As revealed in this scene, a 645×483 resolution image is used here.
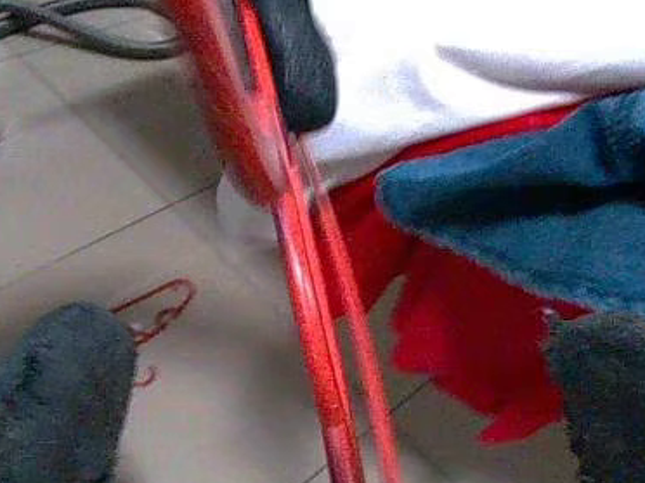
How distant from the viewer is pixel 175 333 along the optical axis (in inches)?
42.92

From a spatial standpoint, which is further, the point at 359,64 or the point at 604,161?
the point at 359,64

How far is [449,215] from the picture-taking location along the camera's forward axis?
334 mm

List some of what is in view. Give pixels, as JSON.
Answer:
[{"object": "red hanger", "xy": [300, 283]}]

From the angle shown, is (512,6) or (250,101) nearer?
(250,101)

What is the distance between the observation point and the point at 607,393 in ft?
0.286

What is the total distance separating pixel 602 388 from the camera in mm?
88

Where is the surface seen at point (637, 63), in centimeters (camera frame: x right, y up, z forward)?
(13.5, 7.6, 31.2)

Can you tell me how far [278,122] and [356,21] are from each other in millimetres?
250

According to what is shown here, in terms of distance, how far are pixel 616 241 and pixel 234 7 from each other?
0.669ft

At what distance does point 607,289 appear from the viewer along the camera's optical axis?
0.940ft

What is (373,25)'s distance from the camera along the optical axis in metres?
0.371

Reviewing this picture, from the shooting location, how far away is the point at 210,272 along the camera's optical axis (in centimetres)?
119.3

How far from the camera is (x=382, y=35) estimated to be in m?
0.366

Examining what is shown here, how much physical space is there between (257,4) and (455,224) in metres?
0.205

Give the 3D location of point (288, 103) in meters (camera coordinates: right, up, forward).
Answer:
(-0.008, 0.029, 0.151)

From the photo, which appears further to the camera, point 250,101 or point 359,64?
point 359,64

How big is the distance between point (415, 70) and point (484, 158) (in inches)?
2.43
